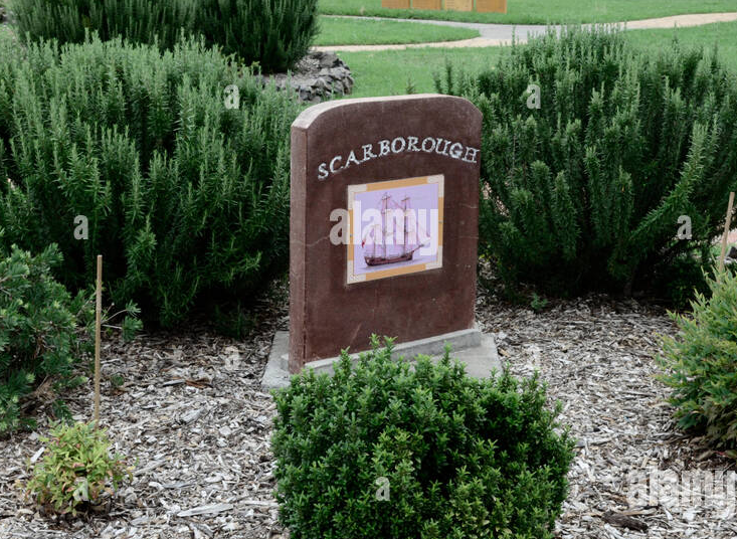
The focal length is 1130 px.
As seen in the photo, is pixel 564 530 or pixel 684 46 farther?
pixel 684 46

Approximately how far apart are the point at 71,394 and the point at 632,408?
232 cm

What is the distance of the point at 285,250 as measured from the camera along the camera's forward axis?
17.9ft

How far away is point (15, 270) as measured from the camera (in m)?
4.31

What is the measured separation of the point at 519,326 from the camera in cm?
564

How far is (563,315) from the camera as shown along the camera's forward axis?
5.77m

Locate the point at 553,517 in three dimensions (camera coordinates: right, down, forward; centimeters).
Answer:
(56, 75, 342)

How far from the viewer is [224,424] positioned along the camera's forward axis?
447 centimetres

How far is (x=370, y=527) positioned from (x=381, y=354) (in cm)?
61

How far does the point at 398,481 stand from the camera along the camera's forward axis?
10.5 feet

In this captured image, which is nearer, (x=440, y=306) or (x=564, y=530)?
(x=564, y=530)

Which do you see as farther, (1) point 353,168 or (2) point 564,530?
(1) point 353,168

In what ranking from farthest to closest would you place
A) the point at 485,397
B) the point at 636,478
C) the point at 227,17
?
the point at 227,17 → the point at 636,478 → the point at 485,397

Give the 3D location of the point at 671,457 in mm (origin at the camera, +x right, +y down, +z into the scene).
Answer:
(1139, 706, 4242)

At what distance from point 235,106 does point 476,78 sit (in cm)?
141

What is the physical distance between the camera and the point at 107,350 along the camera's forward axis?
17.0 ft

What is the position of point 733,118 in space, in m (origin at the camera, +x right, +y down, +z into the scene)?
(1.83, -0.76, 5.67)

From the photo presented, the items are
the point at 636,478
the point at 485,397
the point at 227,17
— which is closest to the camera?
the point at 485,397

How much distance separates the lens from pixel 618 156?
552 centimetres

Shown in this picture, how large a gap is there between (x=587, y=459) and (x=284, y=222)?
6.28 feet

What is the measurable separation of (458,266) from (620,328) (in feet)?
3.20

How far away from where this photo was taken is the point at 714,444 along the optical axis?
425 centimetres

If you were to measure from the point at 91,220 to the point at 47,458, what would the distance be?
1.53 m
